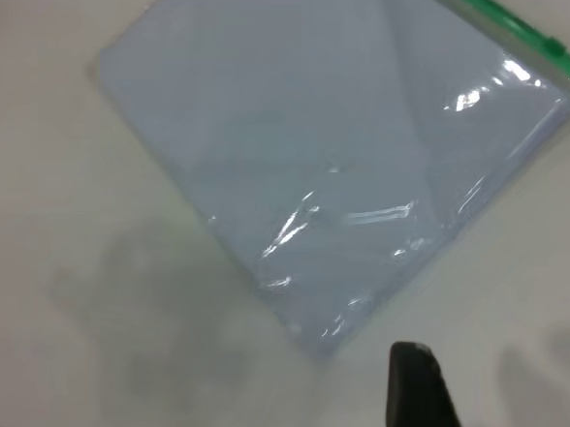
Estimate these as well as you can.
Between the spot at pixel (x=49, y=16) and the spot at pixel (x=515, y=238), the one that comes first in depth is the spot at pixel (x=515, y=238).
The range from the camera to the spot at pixel (x=258, y=294) is 16 in.
Seen from the camera, the spot at pixel (x=232, y=180) lies at a depth of 17 in.
The camera sees the spot at pixel (x=356, y=291) at a depth of 15 in.
The distance from the camera to the spot at pixel (x=284, y=3) is 18 in.
Straight-line distance, the spot at pixel (x=284, y=3) to the spot at pixel (x=49, y=16): 9 in.
